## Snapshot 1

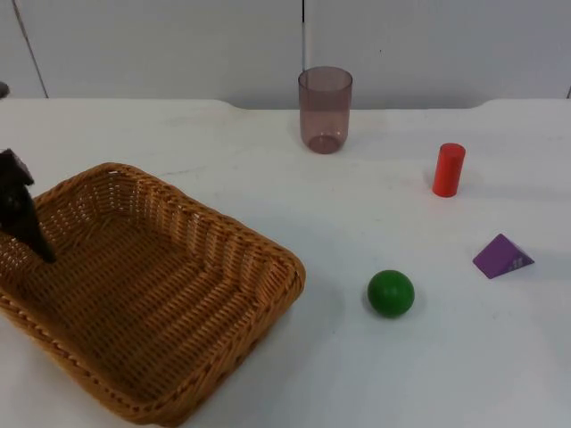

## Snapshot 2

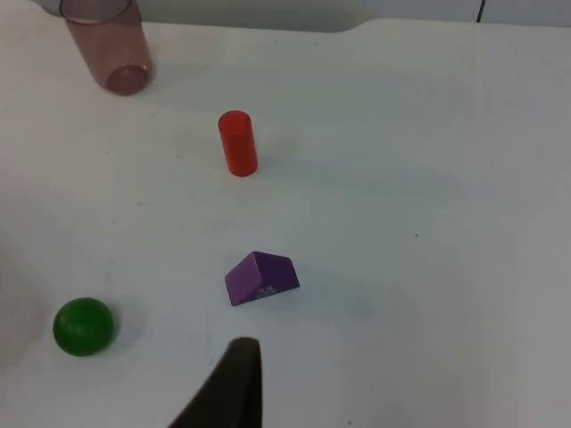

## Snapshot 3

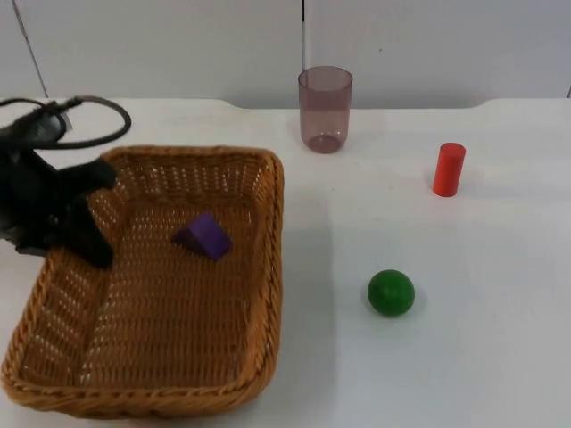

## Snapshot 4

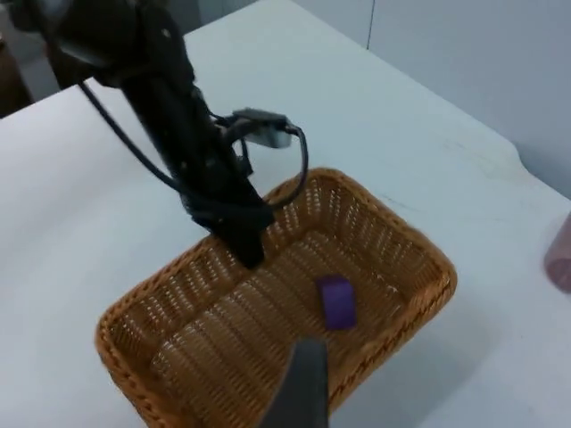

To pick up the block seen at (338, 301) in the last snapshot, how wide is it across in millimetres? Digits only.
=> 33
